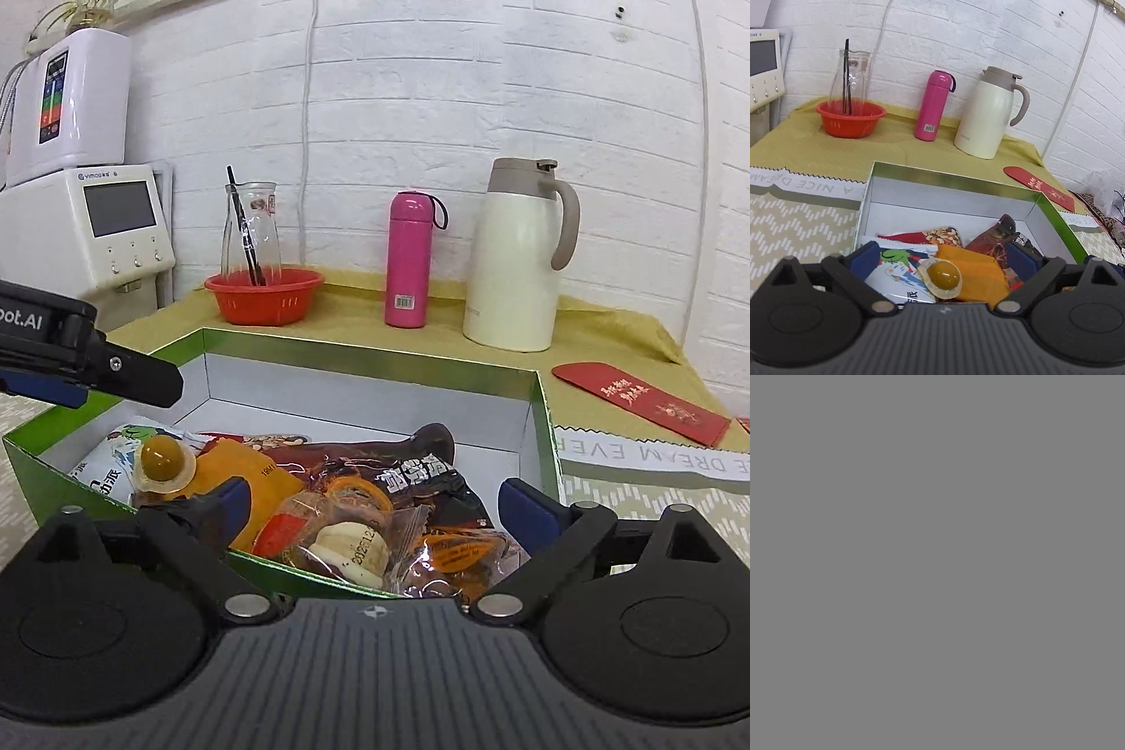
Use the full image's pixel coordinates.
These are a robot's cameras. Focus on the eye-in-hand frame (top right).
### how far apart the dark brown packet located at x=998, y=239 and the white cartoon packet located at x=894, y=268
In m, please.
It's about 0.144 m.

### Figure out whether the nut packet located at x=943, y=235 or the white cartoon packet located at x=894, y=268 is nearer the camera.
The closer one is the white cartoon packet.

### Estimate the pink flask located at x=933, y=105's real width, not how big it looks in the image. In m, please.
Maybe 0.063 m.

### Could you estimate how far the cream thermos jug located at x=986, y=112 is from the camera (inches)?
Somewhere near 21.3 in.

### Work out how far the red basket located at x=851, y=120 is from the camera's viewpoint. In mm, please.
Close to 422 mm.

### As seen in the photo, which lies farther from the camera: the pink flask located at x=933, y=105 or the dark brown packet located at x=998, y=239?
The pink flask is farther.

